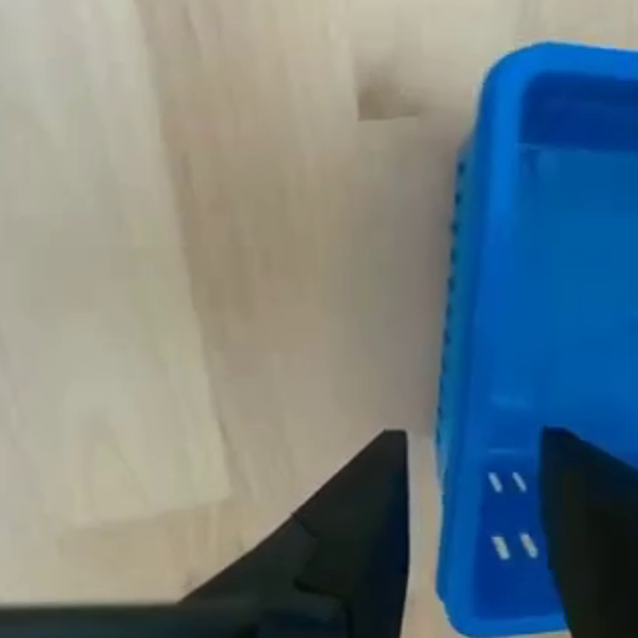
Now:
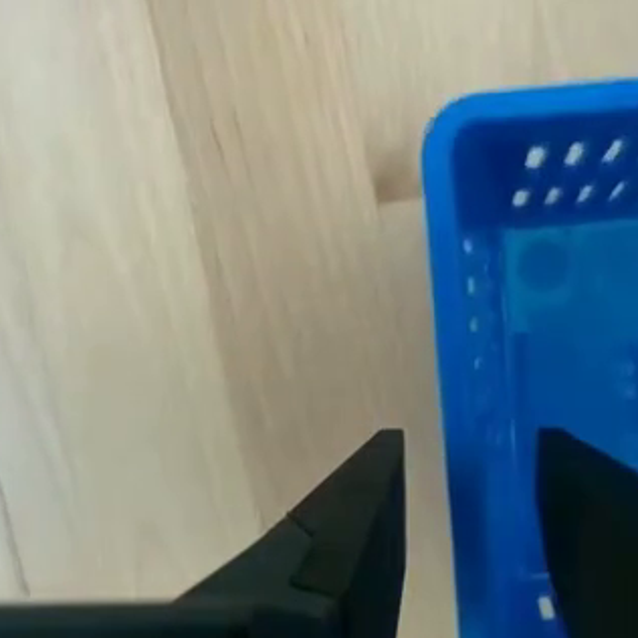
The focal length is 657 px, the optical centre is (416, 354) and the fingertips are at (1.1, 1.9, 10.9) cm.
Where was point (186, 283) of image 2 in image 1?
[146, 175]
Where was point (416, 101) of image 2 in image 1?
[409, 25]
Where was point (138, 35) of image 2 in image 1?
out of view
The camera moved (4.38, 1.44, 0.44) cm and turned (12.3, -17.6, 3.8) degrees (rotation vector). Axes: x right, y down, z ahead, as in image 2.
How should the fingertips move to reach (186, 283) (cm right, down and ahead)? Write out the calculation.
In image 1: (146, 175)
Lens distortion: small
Corrected for the turn = (146, 175) rotated by (-12.3, 17.6, -3.8) degrees = (361, 339)
Shift in x = 361 − 186 = 175 px
Pixels from centre = 361 − 416 = -55 px
Depth = (focal length × move right − pixels from centre × move ahead) ÷ shift = (657 × 4.38 − (-55) × 0.44) ÷ 175 = (2877.66 − (-24.2)) ÷ 175 = 2901.86 ÷ 175 = 16.6 cm
Right of the camera = (x − centre x) × depth ÷ focal length = (186 − 416) × 16.6 ÷ 657 = -5.8 cm
Down from the camera = (y − centre y) × depth ÷ focal length = (283 − 354) × 16.6 ÷ 657 = -1.8 cm
From the fingertips = (right, down, depth) − fingertips = (-5.8, -1.8, 16.6) − (1.1, 1.9, 10.9) = (-6.9, -3.7, 5.7) cm
If I closed now, would that point be between the fingertips? no
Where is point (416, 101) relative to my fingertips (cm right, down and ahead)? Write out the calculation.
In image 1: (409, 25)
Lens distortion: small
Corrected for the turn = (409, 25) rotated by (-12.3, 17.6, -3.8) degrees = (593, 173)
Shift in x = 593 − 416 = 177 px
Pixels from centre = 593 − 416 = 177 px
Depth = (focal length × move right − pixels from centre × move ahead) ÷ shift = (657 × 4.38 − 177 × 0.44) ÷ 177 = (2877.66 − 77.88) ÷ 177 = 2799.78 ÷ 177 = 15.8 cm
Right of the camera = (x − centre x) × depth ÷ focal length = (416 − 416) × 15.8 ÷ 657 = 0.0 cm
Down from the camera = (y − centre y) × depth ÷ focal length = (101 − 354) × 15.8 ÷ 657 = -6.1 cm
From the fingertips = (right, down, depth) − fingertips = (0.0, -6.1, 15.8) − (1.1, 1.9, 10.9) = (-1.1, -8.0, 4.9) cm
If I closed now, would that point be between the fingertips? no
